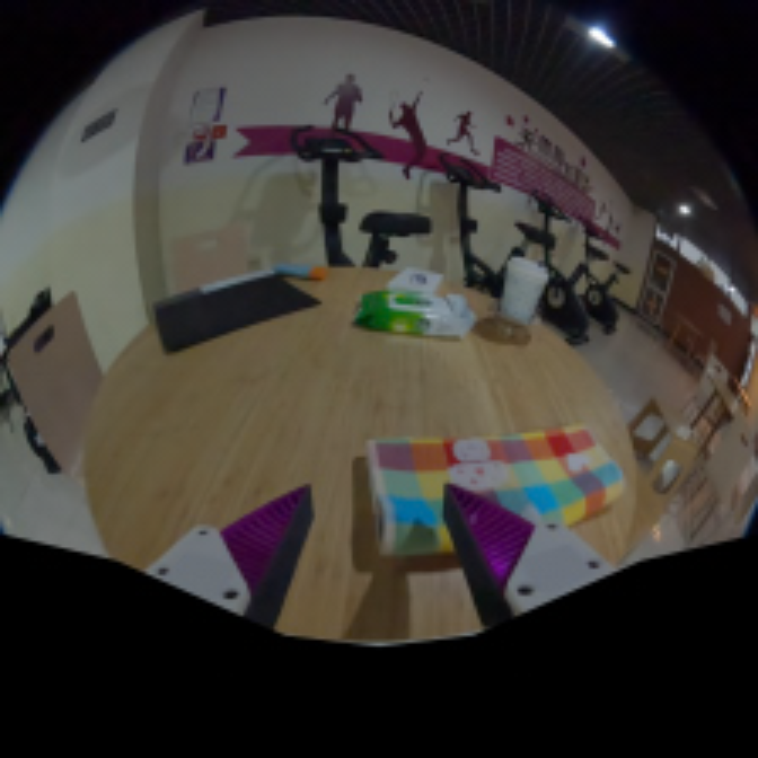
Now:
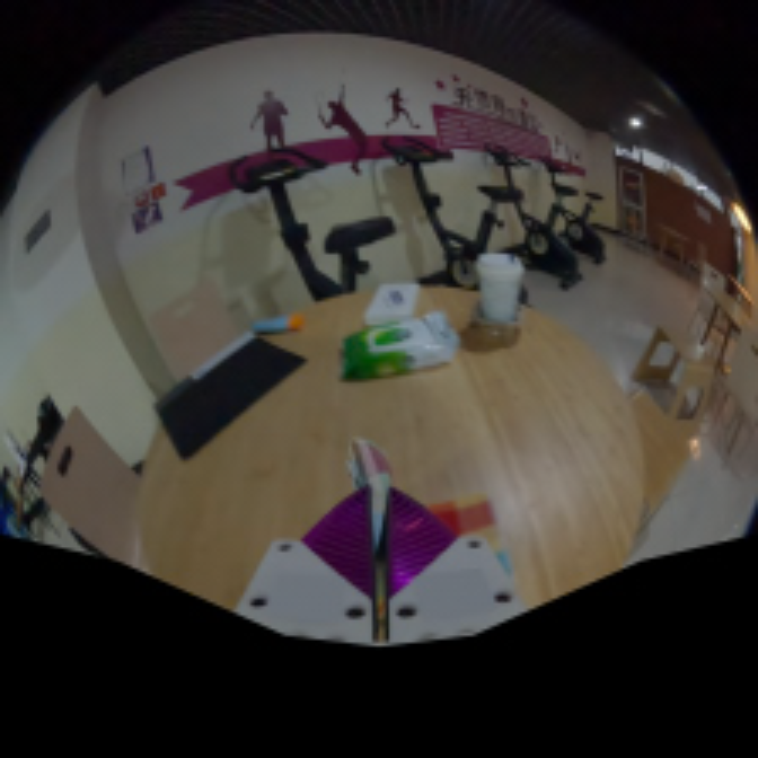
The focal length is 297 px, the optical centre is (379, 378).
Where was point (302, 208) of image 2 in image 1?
[346, 192]
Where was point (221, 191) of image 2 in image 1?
[277, 151]
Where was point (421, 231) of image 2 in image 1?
[449, 251]
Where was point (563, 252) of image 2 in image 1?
[577, 311]
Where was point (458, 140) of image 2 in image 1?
[510, 177]
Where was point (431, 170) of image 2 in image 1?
[476, 196]
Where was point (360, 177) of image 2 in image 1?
[408, 182]
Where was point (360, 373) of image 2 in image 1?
[373, 323]
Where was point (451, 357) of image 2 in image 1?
[465, 334]
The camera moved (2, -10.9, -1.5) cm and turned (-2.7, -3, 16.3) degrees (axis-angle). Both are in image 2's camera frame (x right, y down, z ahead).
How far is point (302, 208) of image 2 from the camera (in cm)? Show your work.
In image 1: (346, 192)
Lens distortion: too large to triangulate
Depth by eye ≈ 181.1 cm
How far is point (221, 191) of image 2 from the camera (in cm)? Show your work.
In image 1: (277, 151)
Lens distortion: too large to triangulate
Depth by eye ≈ 140.9 cm
